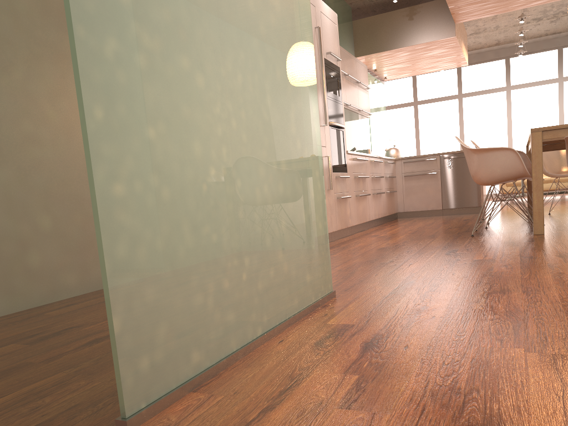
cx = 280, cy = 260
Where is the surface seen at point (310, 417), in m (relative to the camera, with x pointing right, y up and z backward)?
(0.06, -0.33, -1.02)

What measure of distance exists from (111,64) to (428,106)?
11.9 m

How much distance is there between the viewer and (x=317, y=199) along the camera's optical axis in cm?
205

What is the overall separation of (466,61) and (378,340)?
353 inches

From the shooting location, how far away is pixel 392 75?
950cm

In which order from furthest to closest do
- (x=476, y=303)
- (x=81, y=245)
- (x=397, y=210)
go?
1. (x=397, y=210)
2. (x=81, y=245)
3. (x=476, y=303)

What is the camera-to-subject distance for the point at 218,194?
54.0 inches

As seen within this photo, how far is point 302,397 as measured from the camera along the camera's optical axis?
113 centimetres

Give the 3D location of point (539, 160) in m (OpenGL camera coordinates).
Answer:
(1.97, 0.76, -3.72)

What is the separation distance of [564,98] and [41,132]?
36.7ft

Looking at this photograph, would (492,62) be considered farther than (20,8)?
Yes

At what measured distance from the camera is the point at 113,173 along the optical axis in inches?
40.1

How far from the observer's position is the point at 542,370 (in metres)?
1.16

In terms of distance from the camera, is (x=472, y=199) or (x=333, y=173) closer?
(x=333, y=173)

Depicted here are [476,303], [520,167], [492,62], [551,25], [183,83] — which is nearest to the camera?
[183,83]

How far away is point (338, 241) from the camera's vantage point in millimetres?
4693

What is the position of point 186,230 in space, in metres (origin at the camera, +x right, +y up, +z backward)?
(-0.24, 0.08, -1.24)

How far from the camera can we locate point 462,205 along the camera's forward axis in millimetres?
6955

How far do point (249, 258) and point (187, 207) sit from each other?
0.34 metres

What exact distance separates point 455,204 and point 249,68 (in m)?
6.03

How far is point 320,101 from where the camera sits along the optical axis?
14.8ft

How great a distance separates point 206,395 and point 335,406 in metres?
0.32

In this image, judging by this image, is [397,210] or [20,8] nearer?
[20,8]
